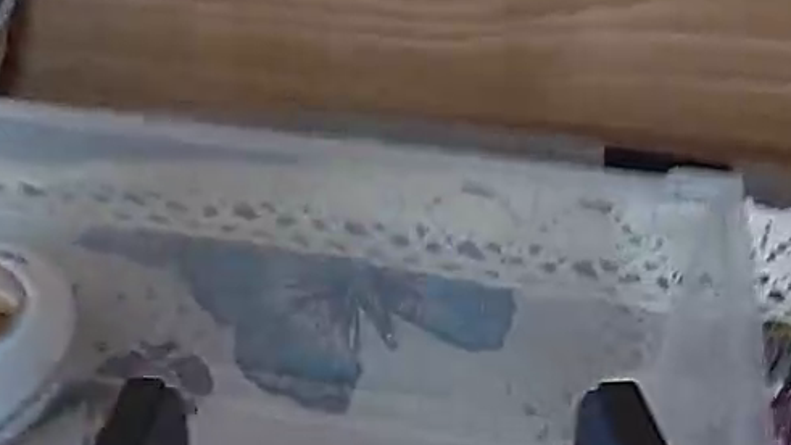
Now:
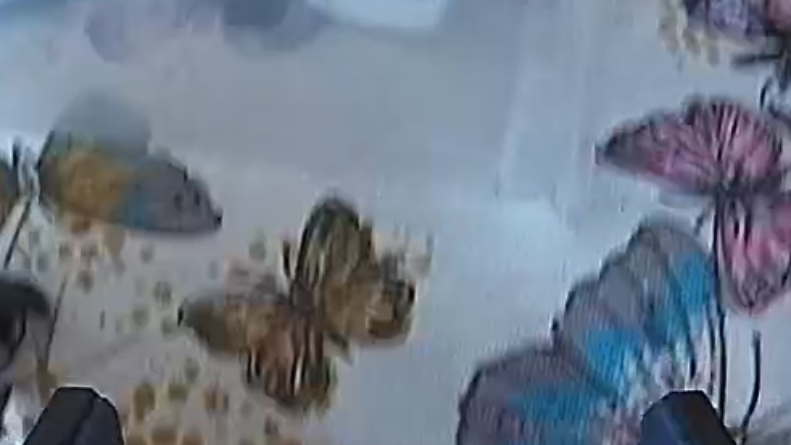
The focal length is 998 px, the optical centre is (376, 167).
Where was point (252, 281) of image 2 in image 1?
out of view
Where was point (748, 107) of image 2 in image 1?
out of view
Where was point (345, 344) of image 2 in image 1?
out of view
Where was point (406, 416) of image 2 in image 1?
out of view
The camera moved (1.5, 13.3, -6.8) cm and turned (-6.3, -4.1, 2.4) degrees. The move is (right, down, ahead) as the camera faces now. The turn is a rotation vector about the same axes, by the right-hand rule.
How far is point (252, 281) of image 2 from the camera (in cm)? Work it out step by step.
Same point in image 1: out of view, so can't triangulate
Depth by eye ~ 18.8 cm
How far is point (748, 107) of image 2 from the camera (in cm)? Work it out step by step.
Same point in image 1: out of view, so can't triangulate
Depth by eye ~ 21.3 cm
